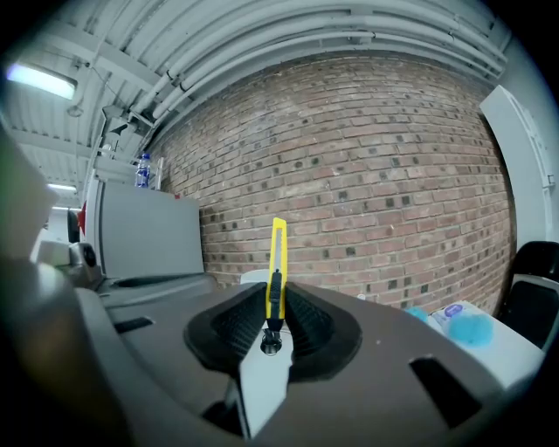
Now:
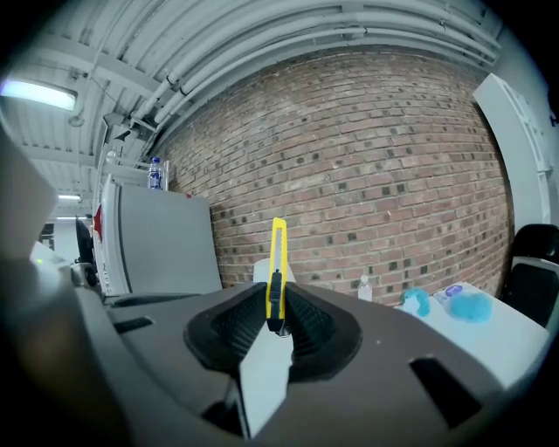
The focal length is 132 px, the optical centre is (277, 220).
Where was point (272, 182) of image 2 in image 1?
[266, 187]
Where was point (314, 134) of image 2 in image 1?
[315, 137]
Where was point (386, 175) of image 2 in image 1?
[391, 185]
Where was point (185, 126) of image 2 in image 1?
[183, 123]
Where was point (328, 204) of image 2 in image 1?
[326, 214]
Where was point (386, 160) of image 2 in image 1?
[391, 169]
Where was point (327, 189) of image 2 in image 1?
[326, 198]
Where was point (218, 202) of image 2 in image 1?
[209, 205]
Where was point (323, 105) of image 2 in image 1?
[326, 107]
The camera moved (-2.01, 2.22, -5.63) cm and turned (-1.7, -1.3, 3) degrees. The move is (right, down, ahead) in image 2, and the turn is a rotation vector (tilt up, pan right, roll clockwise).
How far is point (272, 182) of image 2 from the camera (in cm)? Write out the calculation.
Same point in image 1: (266, 187)
Lens distortion: small
Without the rotation = (266, 187) rotated by (1.7, 1.3, -3) degrees = (267, 183)
Shift in x = 267 - 272 = -5 px, too small to triangulate
Estimated depth ≈ 68.9 cm
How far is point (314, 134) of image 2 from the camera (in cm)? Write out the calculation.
Same point in image 1: (315, 137)
Lens distortion: too large to triangulate
Estimated depth ≈ 60.1 cm
